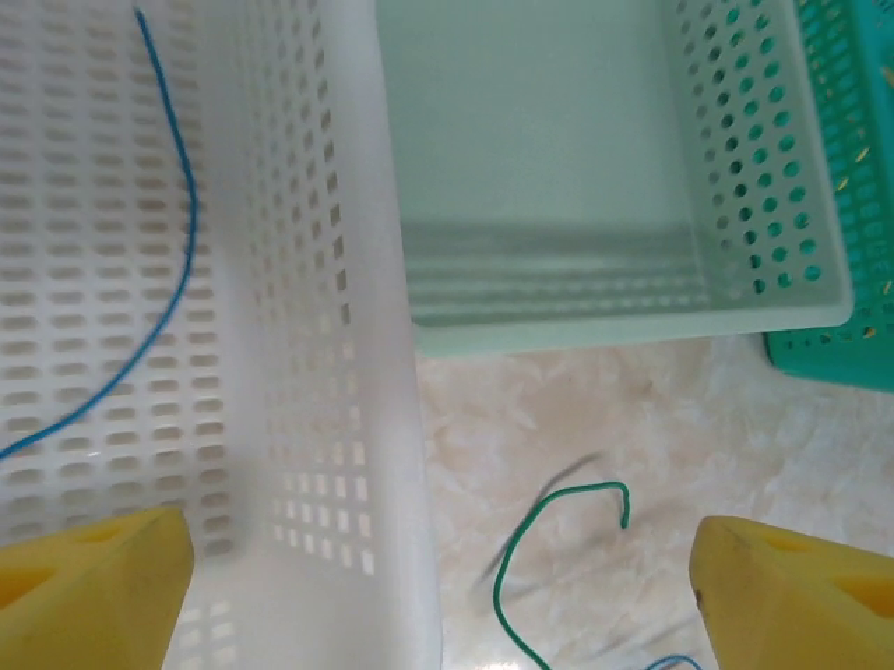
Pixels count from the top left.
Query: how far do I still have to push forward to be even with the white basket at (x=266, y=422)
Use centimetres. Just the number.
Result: 11.8
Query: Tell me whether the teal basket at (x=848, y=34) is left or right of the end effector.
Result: right
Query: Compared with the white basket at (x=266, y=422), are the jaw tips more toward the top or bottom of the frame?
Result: Bottom
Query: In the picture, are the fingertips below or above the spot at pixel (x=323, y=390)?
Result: Below
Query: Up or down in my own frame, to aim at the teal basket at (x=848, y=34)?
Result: up
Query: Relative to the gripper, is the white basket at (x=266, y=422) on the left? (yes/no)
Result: Yes
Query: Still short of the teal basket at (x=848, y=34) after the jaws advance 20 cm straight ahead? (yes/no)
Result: Yes
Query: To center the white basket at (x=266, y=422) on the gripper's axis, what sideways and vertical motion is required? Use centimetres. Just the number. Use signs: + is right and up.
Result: [-7.2, -5.8]
